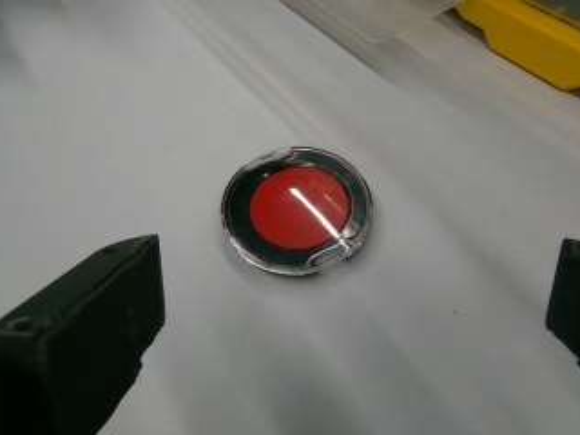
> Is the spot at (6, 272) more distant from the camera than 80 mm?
yes
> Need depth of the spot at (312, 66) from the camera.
about 223 mm
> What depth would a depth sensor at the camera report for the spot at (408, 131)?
about 193 mm
